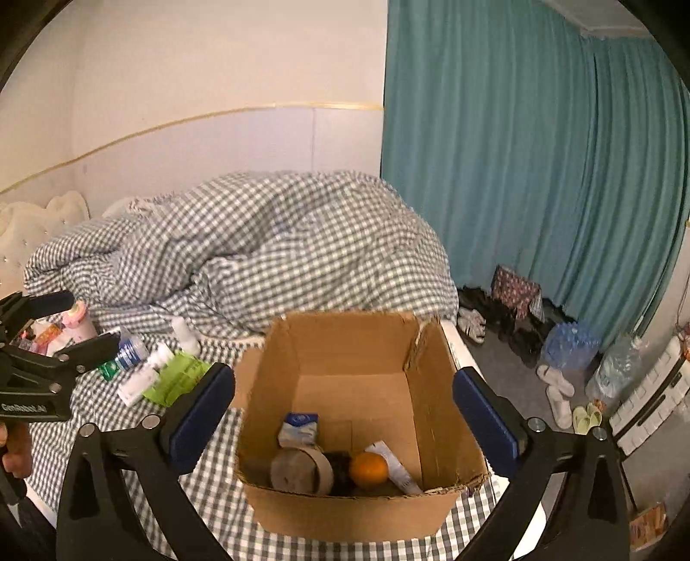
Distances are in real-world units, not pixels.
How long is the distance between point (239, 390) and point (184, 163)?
1.36m

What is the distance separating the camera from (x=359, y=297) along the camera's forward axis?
0.54 metres

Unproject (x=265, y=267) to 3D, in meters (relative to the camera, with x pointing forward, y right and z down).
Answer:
(0.502, -0.154, -0.043)

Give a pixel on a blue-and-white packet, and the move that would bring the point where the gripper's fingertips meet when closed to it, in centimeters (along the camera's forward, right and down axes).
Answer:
(300,427), offset (22.5, -6.7, 16.9)

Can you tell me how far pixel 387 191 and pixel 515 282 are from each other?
1436mm

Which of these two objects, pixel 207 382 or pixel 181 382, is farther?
pixel 181 382

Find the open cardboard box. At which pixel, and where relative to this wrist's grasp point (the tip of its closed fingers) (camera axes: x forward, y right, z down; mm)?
(436,414), offset (205, 129, 142)

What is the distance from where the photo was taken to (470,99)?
1058 mm

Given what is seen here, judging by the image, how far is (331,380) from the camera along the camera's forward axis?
1.581ft

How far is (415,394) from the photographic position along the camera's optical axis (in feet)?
1.39

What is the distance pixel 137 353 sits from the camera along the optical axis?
458mm

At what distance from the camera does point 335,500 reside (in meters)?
0.18

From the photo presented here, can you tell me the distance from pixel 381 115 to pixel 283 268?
1.03m

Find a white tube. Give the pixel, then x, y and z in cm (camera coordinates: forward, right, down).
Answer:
(399, 468), at (32.2, 8.0, 26.3)

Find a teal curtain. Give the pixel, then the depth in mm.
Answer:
(539, 173), 1277 mm

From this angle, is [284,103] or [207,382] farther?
[284,103]

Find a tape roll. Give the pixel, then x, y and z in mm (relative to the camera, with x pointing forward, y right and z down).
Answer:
[302,471], at (279, -54, 231)

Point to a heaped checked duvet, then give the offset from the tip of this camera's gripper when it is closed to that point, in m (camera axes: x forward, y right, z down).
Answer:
(268, 259), offset (0.380, -0.153, -0.095)

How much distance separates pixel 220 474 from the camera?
0.31m

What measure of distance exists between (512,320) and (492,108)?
1.30 m

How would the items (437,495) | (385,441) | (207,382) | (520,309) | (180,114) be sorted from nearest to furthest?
(207,382)
(437,495)
(385,441)
(180,114)
(520,309)

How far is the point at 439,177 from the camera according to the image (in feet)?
4.31

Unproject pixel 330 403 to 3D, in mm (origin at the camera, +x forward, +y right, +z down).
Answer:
(438, -25, 201)
